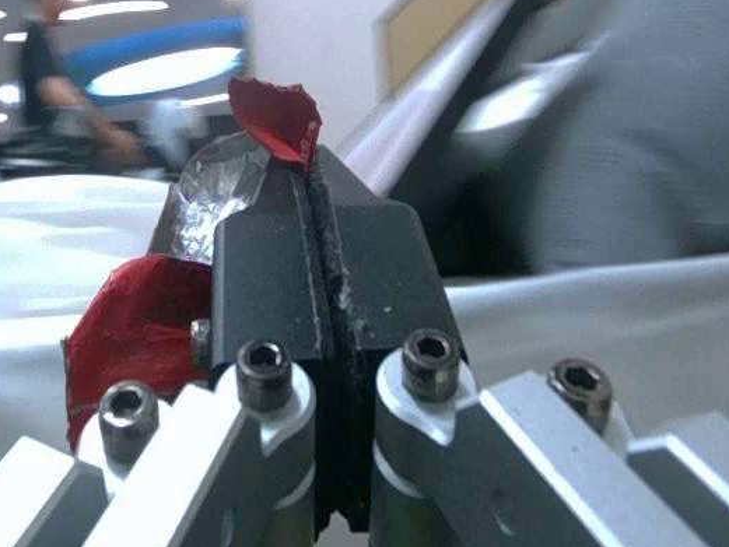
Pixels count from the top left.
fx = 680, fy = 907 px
What's the camera-distance offset of pixel x=711, y=107 beyond pixel x=641, y=276?
Answer:
approximately 21.5 cm
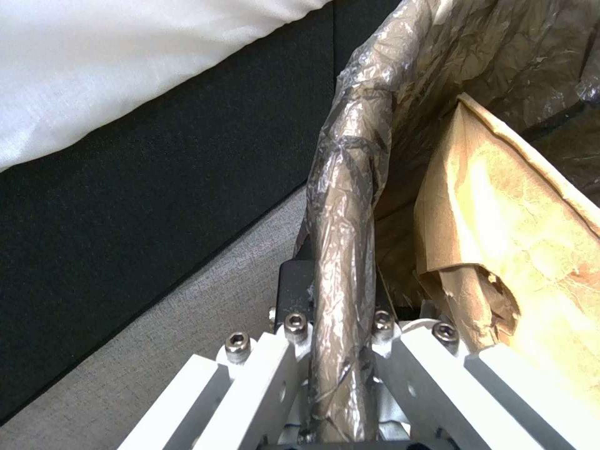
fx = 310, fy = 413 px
What's the camera-distance offset of pixel x=168, y=286 beyond pixel x=161, y=96?
Answer:
approximately 7.8 cm
